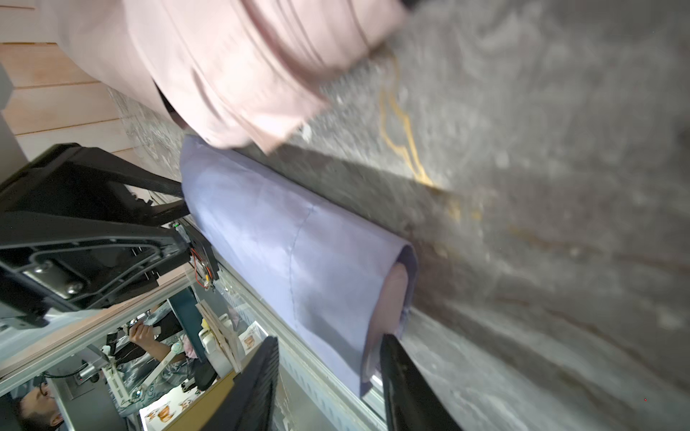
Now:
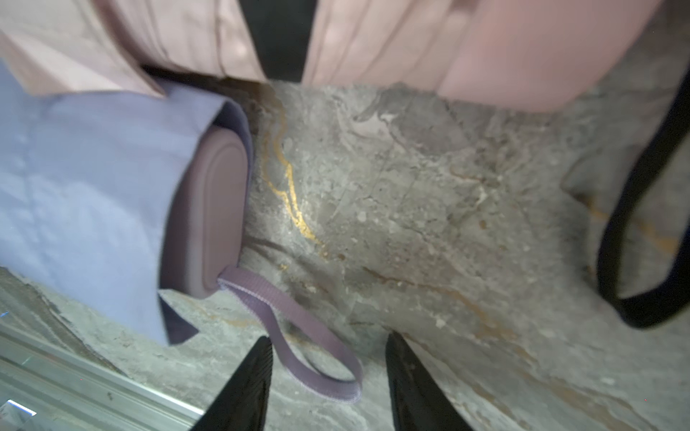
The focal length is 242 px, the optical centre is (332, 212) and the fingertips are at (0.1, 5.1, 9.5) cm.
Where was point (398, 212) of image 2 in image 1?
[564, 144]
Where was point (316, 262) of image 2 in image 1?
[444, 221]
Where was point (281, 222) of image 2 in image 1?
[403, 180]
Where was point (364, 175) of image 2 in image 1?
[502, 104]
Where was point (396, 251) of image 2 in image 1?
[565, 204]
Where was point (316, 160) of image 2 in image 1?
[435, 103]
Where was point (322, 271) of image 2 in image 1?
[452, 233]
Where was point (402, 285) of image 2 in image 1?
[579, 253]
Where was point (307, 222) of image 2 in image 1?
[430, 177]
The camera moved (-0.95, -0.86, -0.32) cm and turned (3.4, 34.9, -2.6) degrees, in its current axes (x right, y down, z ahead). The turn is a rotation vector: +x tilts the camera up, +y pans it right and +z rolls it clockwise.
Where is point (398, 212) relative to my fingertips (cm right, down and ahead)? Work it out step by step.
Match in image 1: (564, 144)
Lens distortion: small, but non-square pixels can throw off triangulation
Depth: about 7.9 cm
Right of the camera = (x - centre x) * depth / focal length = (398 - 332) * 7.9 / 242 = 2.2 cm
Down from the camera = (y - centre y) * depth / focal length = (212 - 212) * 7.9 / 242 = 0.0 cm
Offset = (right, down, depth) - fingertips = (2.2, 0.0, 7.9) - (0.1, 5.1, 9.5) = (2.1, -5.1, -1.6) cm
Is that point where the fingertips would close? no
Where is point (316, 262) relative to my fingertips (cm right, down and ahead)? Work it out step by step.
Match in image 1: (444, 221)
Lens distortion: small
Without the rotation = (444, 221) rotated by (-3.4, -34.9, 2.6) degrees = (288, 236)
Shift in x = 288 - 316 = -28 px
Pixels from centre = 288 - 332 = -44 px
Depth = (focal length * move right - pixels from centre * move ahead) / shift = (242 * (-0.95) - (-44) * (-0.32)) / (-28) = (-229.9 - 14.08) / (-28) = -243.98 / (-28) = 8.7 cm
Right of the camera = (x - centre x) * depth / focal length = (316 - 332) * 8.7 / 242 = -0.6 cm
Down from the camera = (y - centre y) * depth / focal length = (262 - 212) * 8.7 / 242 = 1.8 cm
Offset = (right, down, depth) - fingertips = (-0.6, 1.8, 8.7) - (0.1, 5.1, 9.5) = (-0.7, -3.3, -0.8) cm
Is that point where the fingertips would close? no
